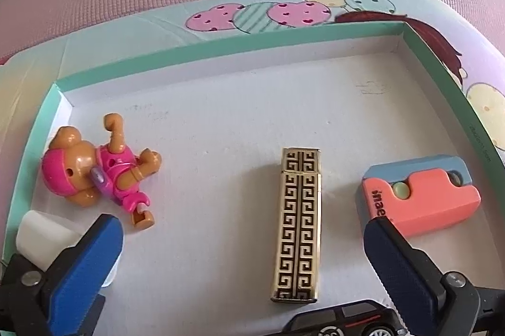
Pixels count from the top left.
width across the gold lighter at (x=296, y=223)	0.8 in
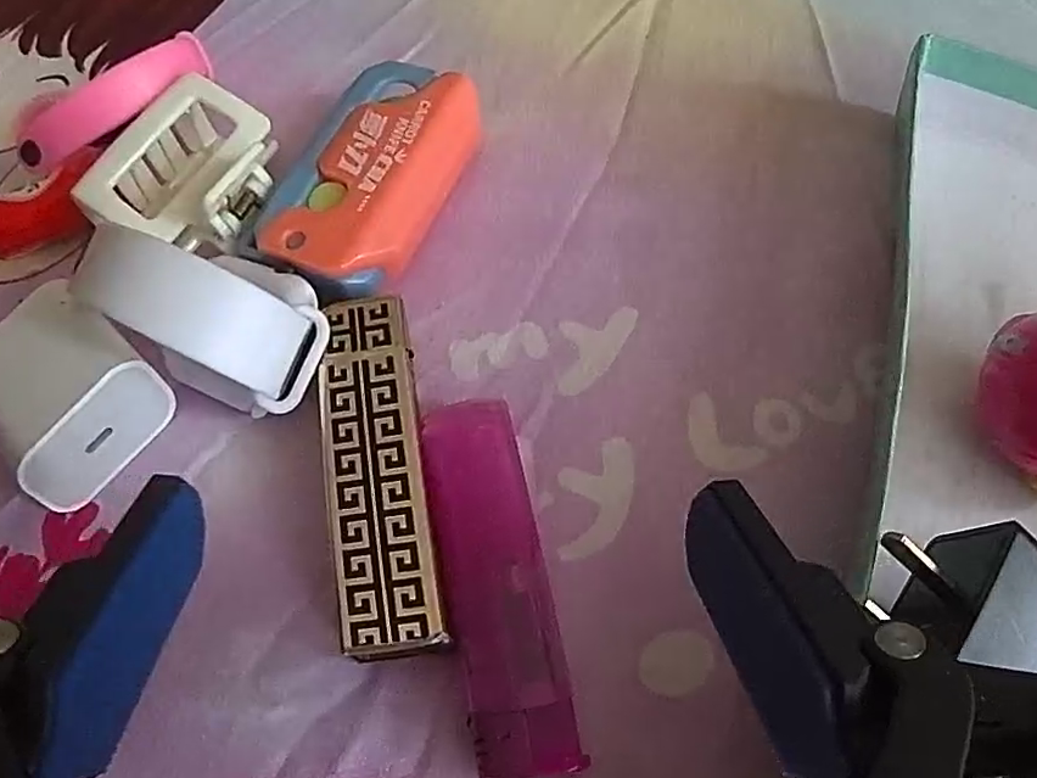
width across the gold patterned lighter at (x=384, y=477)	0.8 in
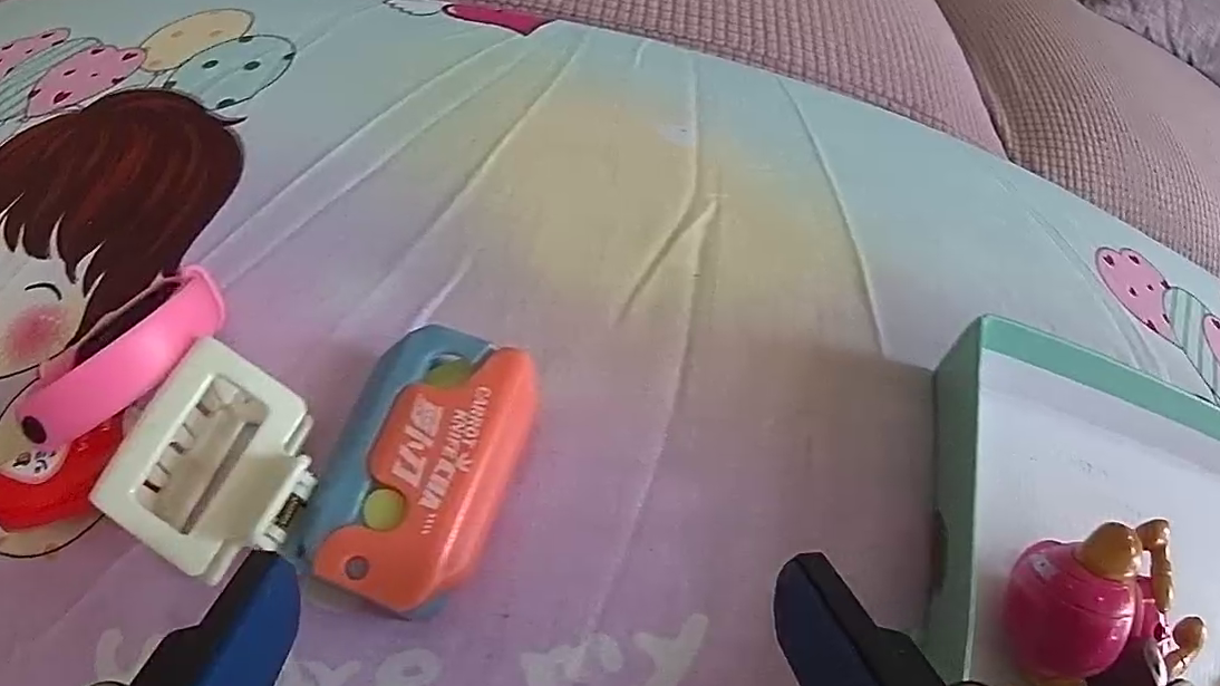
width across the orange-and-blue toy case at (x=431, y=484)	1.6 in
